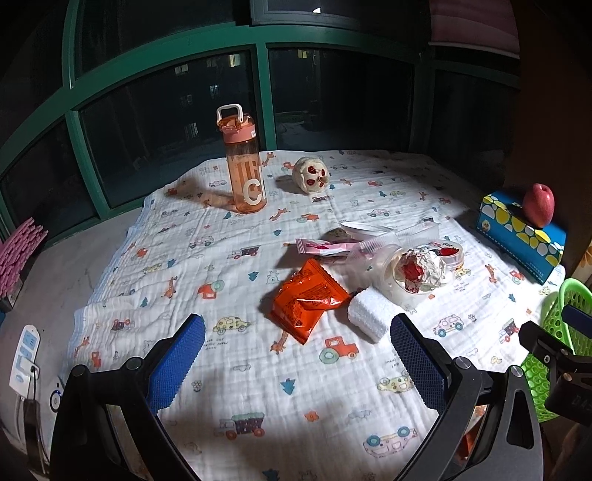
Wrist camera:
Q: When the white foam block at (368, 318) is moved to the small skull-like toy, is the motion up or down in the image? Return JSON.
A: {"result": "up"}
Q: To get to the small skull-like toy, what vertical direction in the photo does the orange snack packet need to move in? Return JSON.
A: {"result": "up"}
Q: So to get the white foam block at (368, 318) to the small skull-like toy, are we moving it closer to the camera or farther from the camera? Return JSON.
A: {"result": "farther"}
Q: Against the small skull-like toy, is the pink wrapper nearer to or farther from the camera? Reply closer or farther. Return JSON.
A: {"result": "closer"}
Q: With the gripper camera view in mind, would the orange snack packet be narrower than 0.1 m? Return JSON.
A: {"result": true}
